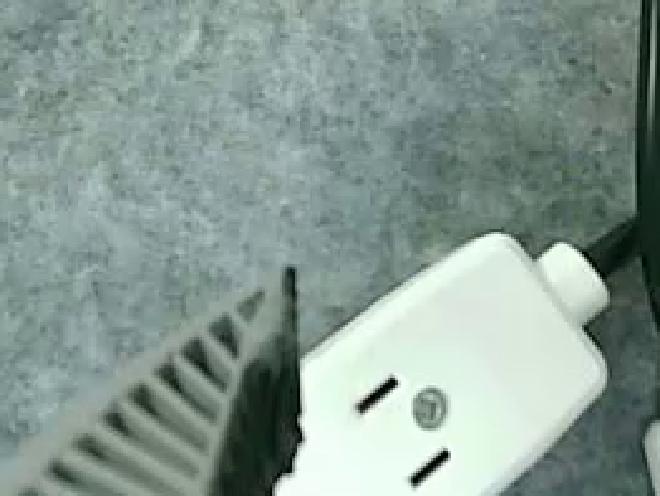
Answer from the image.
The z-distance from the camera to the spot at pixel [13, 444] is 18.0 cm.
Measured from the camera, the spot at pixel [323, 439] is 15.5 cm away.
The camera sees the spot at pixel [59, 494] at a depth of 9.3 cm.
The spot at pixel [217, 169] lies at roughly 17.8 cm from the camera.
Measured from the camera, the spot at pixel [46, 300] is 17.9 cm away.
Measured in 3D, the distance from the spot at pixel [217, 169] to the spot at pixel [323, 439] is 4.7 cm.
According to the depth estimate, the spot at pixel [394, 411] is 15.5 cm from the camera.
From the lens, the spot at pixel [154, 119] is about 17.8 cm away.
